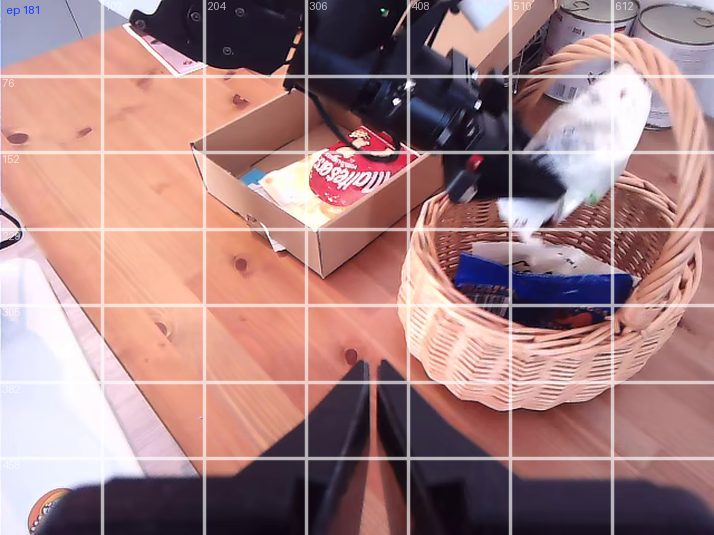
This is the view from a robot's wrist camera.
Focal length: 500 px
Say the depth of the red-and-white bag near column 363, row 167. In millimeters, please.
565

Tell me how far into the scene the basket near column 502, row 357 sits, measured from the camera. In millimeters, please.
330

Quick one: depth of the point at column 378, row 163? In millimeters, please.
568

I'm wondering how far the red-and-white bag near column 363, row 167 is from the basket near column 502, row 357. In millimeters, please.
305

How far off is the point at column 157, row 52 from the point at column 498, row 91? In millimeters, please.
654

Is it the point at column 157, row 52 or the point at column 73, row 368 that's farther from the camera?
point at column 157, row 52

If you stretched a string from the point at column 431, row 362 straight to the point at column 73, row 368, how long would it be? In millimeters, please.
309

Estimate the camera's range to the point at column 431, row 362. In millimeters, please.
396

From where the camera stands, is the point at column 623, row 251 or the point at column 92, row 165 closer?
point at column 623, row 251

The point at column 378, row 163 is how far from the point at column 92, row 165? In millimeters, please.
356

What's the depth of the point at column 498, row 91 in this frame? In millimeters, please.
349

